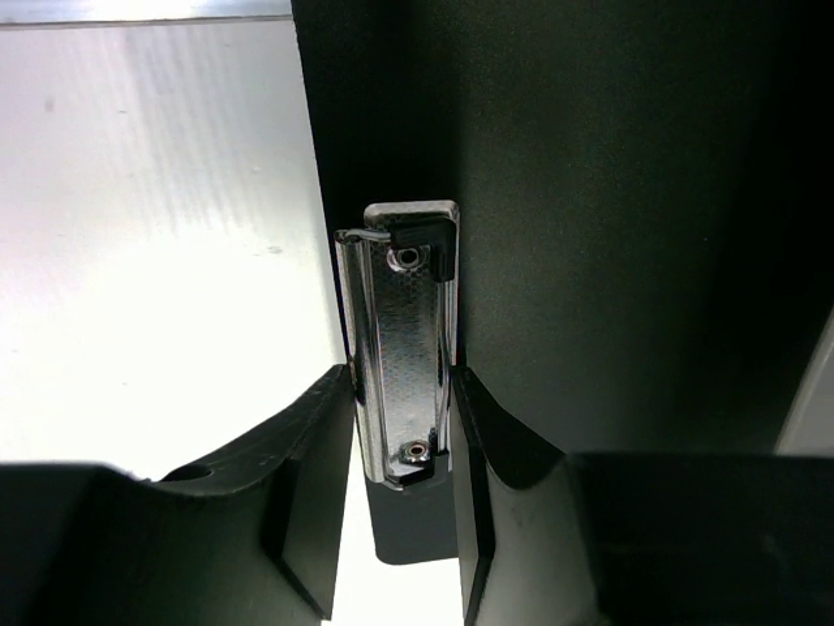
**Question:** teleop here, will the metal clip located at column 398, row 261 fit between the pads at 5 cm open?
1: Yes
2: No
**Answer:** 1

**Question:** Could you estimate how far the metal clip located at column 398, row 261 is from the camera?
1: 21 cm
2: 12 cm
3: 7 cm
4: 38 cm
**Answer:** 2

